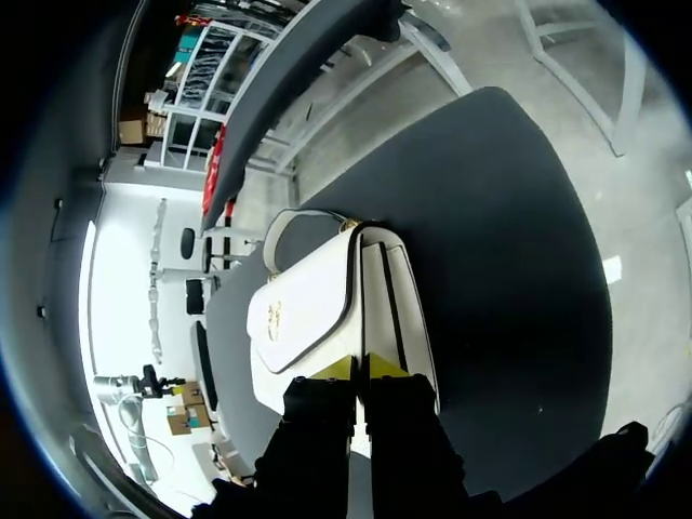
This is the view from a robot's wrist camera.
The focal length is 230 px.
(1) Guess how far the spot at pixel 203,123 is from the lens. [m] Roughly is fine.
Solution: The depth is 2.53 m.
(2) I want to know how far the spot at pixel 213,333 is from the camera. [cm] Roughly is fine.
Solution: Maybe 72 cm.
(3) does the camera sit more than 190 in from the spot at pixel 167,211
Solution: no
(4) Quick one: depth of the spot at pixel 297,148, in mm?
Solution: It's roughly 1637 mm from the lens.
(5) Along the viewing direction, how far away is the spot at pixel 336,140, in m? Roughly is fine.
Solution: Roughly 1.56 m from the viewpoint.
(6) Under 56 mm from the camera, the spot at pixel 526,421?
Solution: no
